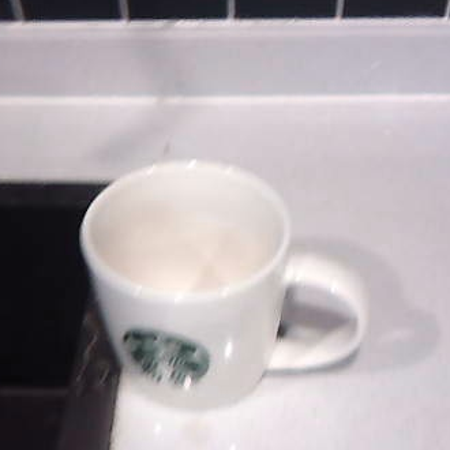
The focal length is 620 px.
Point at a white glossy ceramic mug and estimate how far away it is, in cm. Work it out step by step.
Location: (186, 239)
Edges: (179, 162), (261, 377)
Size in pixels = √((261 − 179)² + (377 − 162)²) = 230 px
Actual size ≈ 10.8 cm
Depth = focal length × actual size ÷ size in pixels = 620 × 10.8 ÷ 230 = 29.1 cm
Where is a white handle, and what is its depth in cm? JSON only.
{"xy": [297, 353], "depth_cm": 30.0}
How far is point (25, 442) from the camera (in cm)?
52.0
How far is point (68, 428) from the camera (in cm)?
29.5
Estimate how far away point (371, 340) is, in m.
0.331
